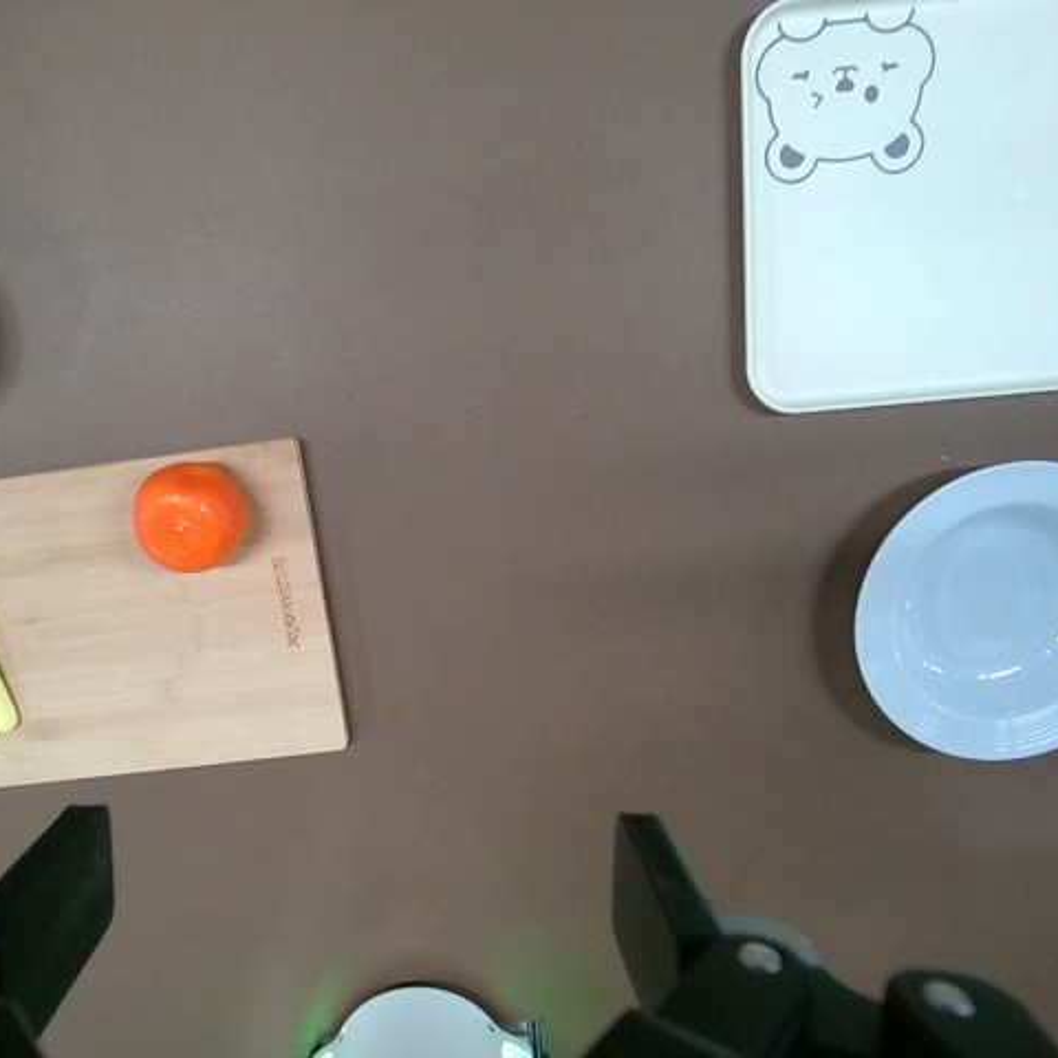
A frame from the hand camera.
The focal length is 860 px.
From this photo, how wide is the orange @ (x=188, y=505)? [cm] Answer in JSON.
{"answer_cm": 7.5}

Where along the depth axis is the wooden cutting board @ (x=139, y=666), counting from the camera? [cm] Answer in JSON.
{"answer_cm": 64.5}

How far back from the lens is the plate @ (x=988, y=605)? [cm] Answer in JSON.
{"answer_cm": 62.5}

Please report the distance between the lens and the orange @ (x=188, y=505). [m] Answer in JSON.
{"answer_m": 0.556}

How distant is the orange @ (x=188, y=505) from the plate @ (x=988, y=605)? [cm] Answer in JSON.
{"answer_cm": 57.9}

